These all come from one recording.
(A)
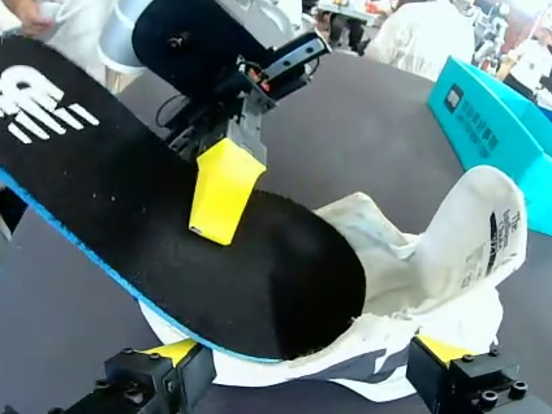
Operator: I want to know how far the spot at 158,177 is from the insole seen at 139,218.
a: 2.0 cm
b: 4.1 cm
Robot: a: 2.0 cm
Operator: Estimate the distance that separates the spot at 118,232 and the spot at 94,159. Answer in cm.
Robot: 2.8 cm
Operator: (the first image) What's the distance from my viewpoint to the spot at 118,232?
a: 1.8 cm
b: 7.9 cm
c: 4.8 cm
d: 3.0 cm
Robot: b: 7.9 cm
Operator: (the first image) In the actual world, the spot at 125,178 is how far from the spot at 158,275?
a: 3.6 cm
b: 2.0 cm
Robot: a: 3.6 cm
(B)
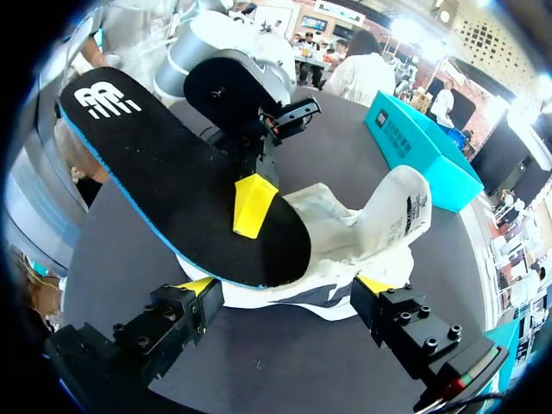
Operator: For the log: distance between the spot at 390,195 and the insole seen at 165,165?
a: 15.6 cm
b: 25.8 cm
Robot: a: 15.6 cm
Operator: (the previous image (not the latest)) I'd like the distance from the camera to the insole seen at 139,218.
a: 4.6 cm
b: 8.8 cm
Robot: b: 8.8 cm
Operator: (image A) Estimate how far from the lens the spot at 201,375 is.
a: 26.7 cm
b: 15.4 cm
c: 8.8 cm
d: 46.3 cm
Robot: c: 8.8 cm
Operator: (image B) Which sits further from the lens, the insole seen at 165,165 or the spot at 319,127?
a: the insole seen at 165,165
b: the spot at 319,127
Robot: b: the spot at 319,127
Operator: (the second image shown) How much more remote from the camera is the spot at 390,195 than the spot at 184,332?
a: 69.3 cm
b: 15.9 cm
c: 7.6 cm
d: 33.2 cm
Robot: c: 7.6 cm
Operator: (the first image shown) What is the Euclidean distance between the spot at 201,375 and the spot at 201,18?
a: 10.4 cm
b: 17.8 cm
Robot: b: 17.8 cm
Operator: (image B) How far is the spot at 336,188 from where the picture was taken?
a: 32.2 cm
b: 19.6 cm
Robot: a: 32.2 cm
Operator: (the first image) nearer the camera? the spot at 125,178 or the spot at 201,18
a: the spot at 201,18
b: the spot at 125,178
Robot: b: the spot at 125,178
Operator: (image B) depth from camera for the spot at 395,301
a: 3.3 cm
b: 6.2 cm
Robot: b: 6.2 cm
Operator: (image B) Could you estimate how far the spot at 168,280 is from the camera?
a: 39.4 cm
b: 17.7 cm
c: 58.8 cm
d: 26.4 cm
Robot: b: 17.7 cm
